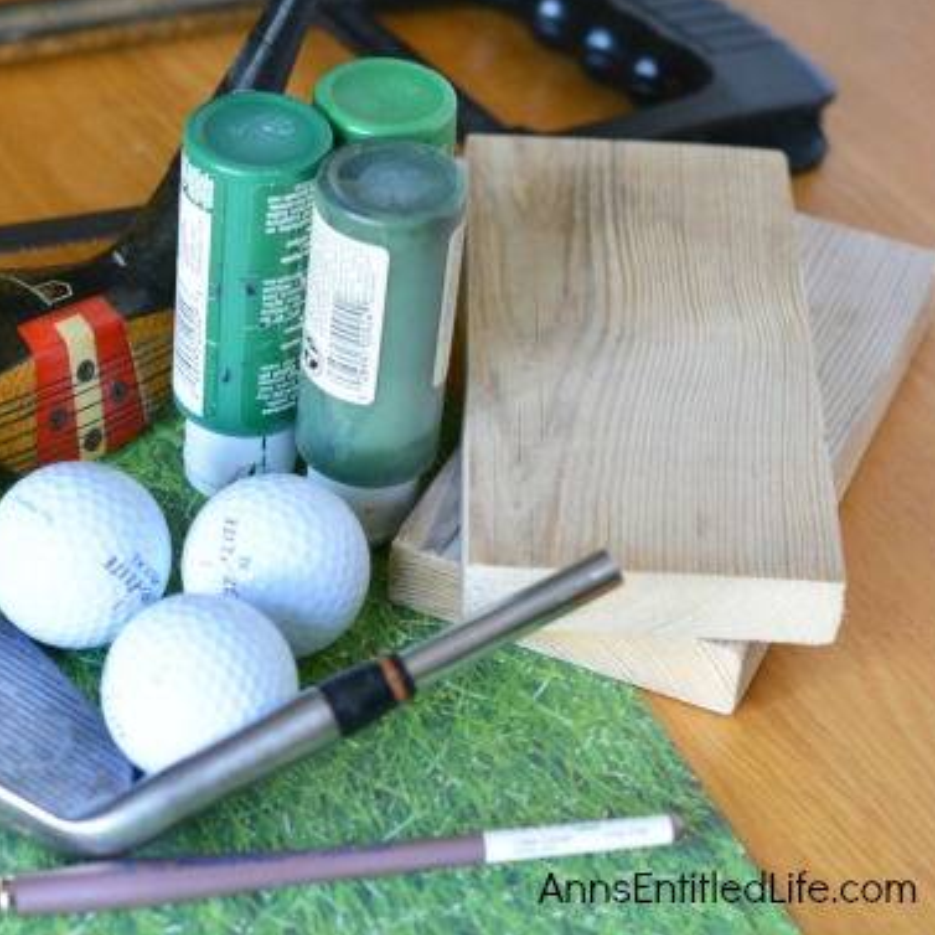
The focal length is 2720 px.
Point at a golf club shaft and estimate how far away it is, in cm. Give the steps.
Pixel: (316, 715)
Endpoints: (63, 849), (613, 566)
Apparent size = sqrt((613 - 63)^2 + (849 - 566)^2) = 619 px
Physical size ≈ 13.6 cm
Distance = focal length * physical size / apparent size = 2720 * 13.6 / 619 = 59.8 cm
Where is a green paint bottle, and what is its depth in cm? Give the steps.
Pixel: (241, 281)
Endpoints: (226, 484), (256, 93)
Apparent size = sqrt((256 - 226)^2 + (484 - 93)^2) = 392 px
Physical size ≈ 9.5 cm
Distance = focal length * physical size / apparent size = 2720 * 9.5 / 392 = 65.9 cm
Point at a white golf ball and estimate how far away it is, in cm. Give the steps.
Pixel: (192, 678)
Endpoints: (105, 720), (279, 633)
Apparent size = sqrt((279 - 105)^2 + (720 - 633)^2) = 195 px
Physical size ≈ 4.4 cm
Distance = focal length * physical size / apparent size = 2720 * 4.4 / 195 = 61.4 cm
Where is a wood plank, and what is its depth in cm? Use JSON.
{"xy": [856, 400], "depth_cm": 71.7}
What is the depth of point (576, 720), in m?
0.651
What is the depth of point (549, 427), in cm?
67.3
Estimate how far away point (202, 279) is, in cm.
66.0
